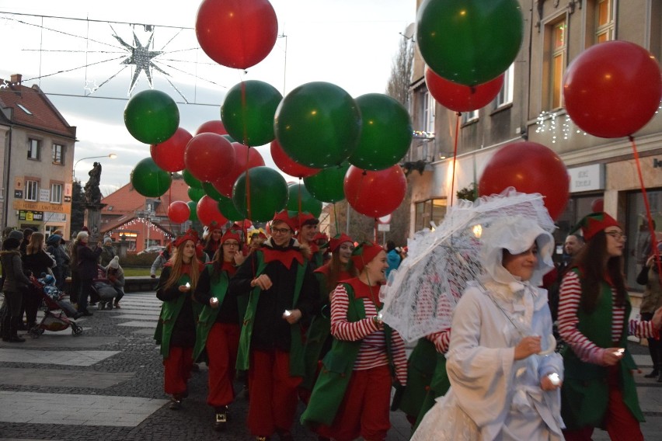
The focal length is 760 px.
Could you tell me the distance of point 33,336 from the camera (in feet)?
41.2

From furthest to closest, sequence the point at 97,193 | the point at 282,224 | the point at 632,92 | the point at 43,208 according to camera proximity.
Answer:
1. the point at 43,208
2. the point at 97,193
3. the point at 282,224
4. the point at 632,92

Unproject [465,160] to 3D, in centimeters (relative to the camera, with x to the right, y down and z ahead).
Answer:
(390, -175, 2214)

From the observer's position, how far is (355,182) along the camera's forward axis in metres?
7.94

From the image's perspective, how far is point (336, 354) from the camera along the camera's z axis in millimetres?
5410

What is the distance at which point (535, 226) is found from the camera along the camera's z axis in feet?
11.8

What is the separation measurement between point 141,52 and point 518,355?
16728 millimetres

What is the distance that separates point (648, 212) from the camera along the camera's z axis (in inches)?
198

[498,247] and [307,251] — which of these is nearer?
[498,247]

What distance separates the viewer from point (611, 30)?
48.5 feet

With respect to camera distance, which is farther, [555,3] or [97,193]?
[97,193]

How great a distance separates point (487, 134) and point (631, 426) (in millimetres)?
16487

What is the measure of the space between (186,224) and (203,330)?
4770cm

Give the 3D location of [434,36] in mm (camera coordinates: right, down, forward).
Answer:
(745, -1320, 5469)

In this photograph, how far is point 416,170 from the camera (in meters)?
26.2

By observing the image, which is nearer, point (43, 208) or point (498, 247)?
point (498, 247)

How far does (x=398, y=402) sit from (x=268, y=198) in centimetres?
341

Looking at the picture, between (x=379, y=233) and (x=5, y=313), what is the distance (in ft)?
64.5

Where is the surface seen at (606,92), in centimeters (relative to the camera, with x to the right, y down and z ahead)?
(196, -91, 542)

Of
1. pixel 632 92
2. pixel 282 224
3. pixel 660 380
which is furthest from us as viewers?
pixel 660 380

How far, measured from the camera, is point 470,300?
354 cm

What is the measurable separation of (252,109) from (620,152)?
29.6 ft

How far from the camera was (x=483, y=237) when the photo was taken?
369 cm
